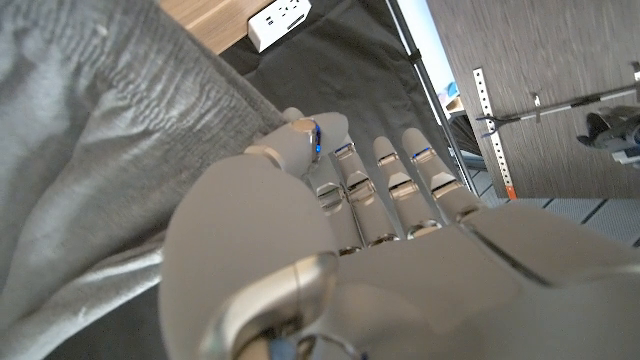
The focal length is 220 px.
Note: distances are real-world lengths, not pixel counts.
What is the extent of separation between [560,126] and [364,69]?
47.34 inches

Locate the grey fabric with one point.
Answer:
[91,150]

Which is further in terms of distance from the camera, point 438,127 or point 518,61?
point 518,61

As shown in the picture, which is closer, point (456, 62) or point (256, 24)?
point (256, 24)

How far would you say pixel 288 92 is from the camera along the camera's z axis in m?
0.566

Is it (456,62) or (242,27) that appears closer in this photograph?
(242,27)

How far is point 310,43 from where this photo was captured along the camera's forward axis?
22.18 inches

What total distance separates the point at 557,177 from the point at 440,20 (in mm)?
1012

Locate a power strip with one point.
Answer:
[282,21]

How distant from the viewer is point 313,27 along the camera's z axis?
55.9 centimetres

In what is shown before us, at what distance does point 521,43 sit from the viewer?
41.80 inches

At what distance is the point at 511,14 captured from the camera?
1030 millimetres

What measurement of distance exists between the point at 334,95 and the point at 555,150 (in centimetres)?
133.2

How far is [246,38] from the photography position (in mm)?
525

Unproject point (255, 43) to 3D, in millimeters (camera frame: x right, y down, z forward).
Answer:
(-149, -309, 507)

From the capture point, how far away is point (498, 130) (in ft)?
4.124

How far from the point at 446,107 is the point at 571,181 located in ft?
2.431

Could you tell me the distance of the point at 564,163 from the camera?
1175mm

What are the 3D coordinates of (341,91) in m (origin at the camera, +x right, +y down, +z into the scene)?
(0.056, -0.246, 0.599)
